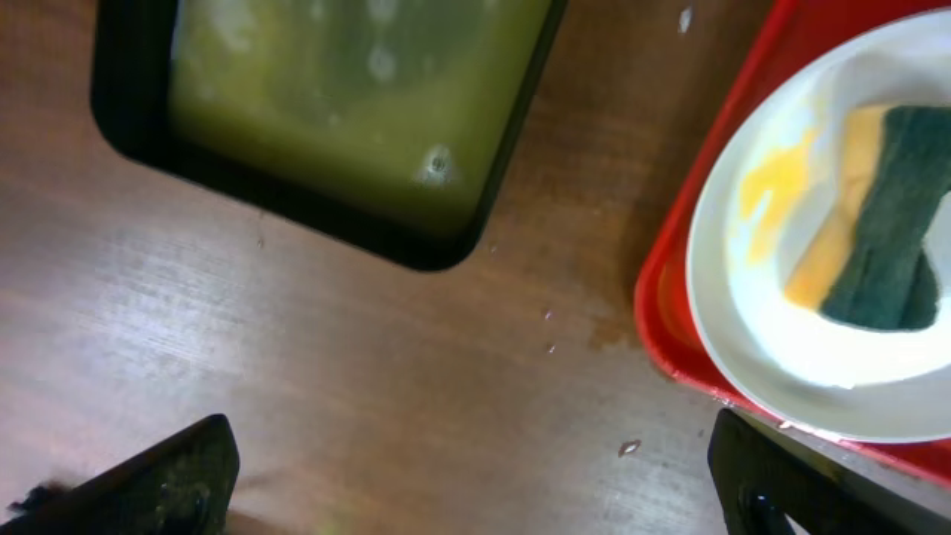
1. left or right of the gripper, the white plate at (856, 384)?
right
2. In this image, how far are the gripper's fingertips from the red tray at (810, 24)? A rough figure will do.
~23 cm
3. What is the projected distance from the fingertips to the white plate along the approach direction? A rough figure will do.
~12 cm
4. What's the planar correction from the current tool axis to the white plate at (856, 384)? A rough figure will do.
right by 19 cm and down by 9 cm
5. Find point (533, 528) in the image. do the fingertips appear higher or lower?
higher
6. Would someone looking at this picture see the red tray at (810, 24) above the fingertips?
yes
